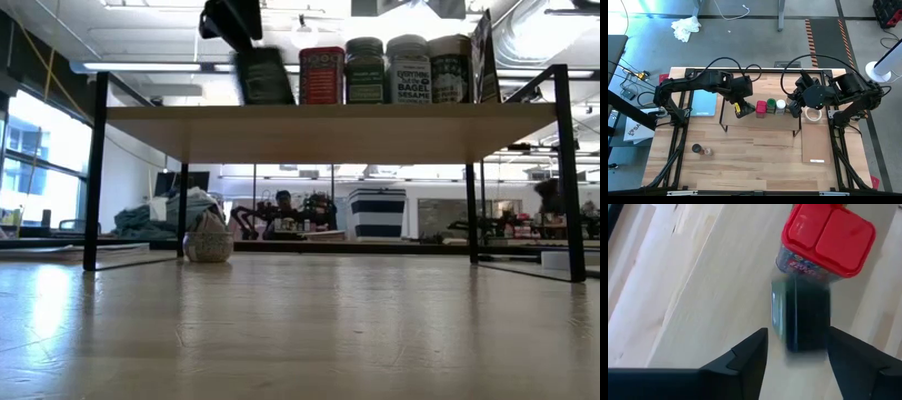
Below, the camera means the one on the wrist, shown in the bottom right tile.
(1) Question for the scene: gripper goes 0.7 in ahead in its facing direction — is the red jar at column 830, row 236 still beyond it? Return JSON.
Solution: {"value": true}
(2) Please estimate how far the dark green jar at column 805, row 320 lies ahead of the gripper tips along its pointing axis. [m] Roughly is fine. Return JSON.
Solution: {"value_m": 0.01}
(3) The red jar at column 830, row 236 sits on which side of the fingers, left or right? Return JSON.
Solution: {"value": "right"}
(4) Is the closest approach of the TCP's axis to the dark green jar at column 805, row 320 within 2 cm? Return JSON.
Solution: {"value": true}
